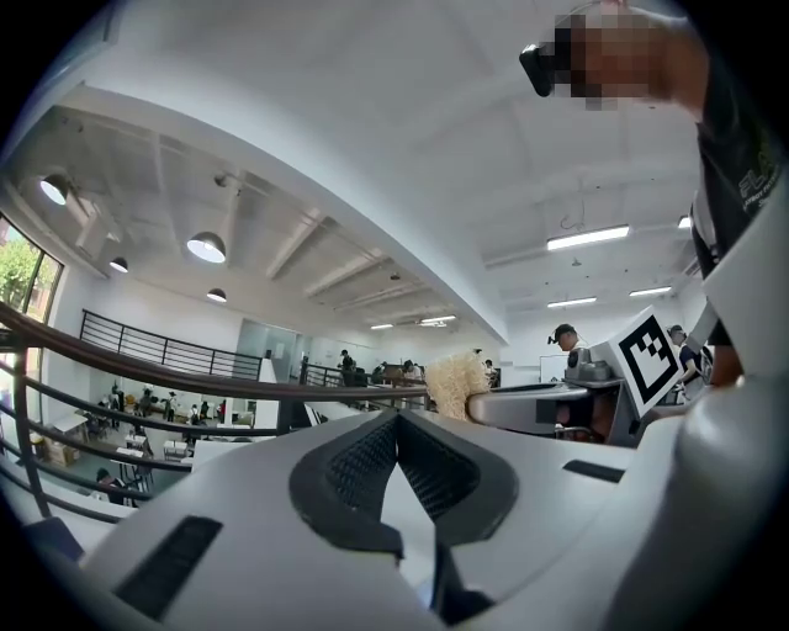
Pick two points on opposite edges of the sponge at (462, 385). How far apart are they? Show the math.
True size ≈ 6.0 cm
Opposite edges: (430, 397), (488, 377)
Apparent size = √((488 − 430)² + (397 − 377)²) = 61 px
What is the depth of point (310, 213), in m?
3.004
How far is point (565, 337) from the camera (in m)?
1.389
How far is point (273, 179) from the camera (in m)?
0.941
